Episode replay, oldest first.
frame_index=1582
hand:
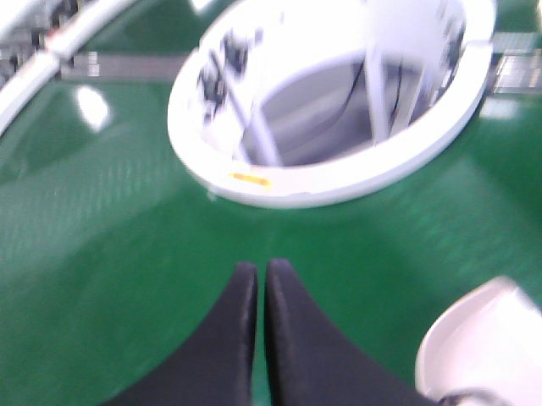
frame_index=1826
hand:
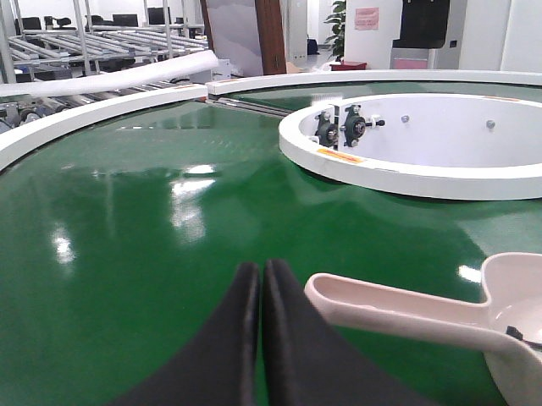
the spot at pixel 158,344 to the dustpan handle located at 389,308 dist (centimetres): 18.5
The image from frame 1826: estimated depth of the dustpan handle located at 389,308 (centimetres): 25.4
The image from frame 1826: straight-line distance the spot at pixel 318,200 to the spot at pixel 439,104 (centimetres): 64.7
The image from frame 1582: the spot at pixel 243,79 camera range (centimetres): 100.5
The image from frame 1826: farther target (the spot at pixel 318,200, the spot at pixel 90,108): spot at pixel 90,108
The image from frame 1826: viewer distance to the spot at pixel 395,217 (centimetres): 52.5
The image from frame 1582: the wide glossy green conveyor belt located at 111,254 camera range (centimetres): 67.1
